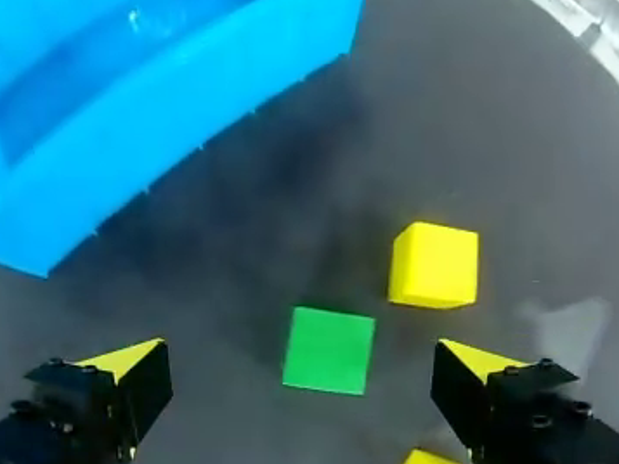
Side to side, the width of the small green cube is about 28mm.
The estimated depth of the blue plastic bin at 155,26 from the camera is 202mm.
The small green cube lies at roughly 123mm from the camera.
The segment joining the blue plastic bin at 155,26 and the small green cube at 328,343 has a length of 218mm.
